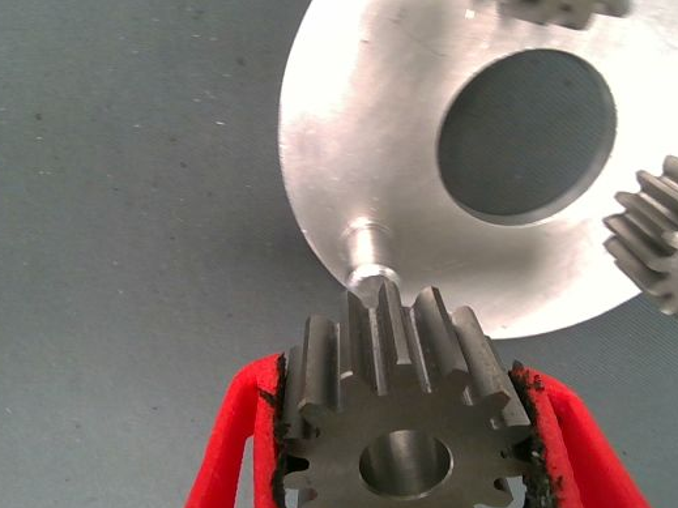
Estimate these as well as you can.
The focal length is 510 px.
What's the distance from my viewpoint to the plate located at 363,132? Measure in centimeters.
Around 14.1 cm.
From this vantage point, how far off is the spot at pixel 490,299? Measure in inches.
Around 6.6 in.
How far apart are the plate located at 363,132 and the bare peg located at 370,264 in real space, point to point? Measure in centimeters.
Around 3.7 cm.
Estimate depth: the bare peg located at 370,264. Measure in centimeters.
Around 14.9 cm.
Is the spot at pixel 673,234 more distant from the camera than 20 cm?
No.
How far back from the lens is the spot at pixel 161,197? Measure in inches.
Around 6.1 in.
